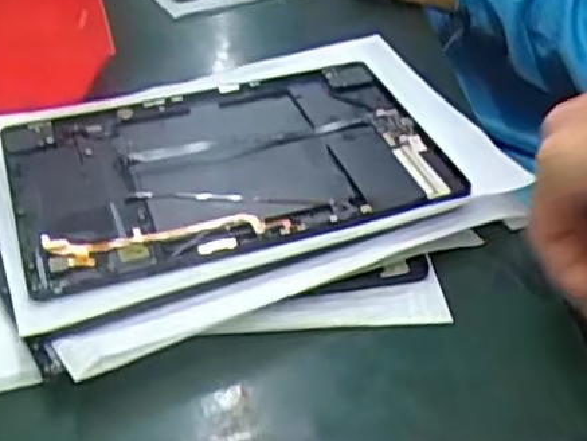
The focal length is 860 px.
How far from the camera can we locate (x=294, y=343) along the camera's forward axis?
0.419m

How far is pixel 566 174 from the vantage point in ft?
1.187

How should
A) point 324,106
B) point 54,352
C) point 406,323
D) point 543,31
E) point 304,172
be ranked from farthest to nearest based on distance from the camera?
point 543,31, point 324,106, point 304,172, point 406,323, point 54,352

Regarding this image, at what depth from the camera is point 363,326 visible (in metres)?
0.425

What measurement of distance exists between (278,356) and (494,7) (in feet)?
1.233

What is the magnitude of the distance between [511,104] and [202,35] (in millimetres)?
268

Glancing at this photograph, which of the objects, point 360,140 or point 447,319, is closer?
point 447,319

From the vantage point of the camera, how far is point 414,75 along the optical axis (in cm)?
56.5

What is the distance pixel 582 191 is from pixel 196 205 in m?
0.201

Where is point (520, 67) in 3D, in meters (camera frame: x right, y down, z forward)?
(0.182, -0.122, 0.690)

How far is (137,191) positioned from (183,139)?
4.7cm

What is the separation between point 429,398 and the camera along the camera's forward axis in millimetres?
397

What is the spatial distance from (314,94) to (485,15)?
194 mm

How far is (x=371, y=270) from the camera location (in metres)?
0.445

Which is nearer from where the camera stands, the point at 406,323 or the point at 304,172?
the point at 406,323

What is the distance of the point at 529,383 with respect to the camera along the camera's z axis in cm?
40.4

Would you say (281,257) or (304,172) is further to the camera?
(304,172)

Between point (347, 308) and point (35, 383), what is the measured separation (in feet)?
0.501

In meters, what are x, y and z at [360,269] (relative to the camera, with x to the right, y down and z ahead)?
(0.035, 0.025, 0.441)

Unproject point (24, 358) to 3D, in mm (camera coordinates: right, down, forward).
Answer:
(-124, 63, 394)

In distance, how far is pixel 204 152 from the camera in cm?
49.6

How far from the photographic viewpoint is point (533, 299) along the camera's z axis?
44.4 cm

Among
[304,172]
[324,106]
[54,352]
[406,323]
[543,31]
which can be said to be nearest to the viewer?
[54,352]
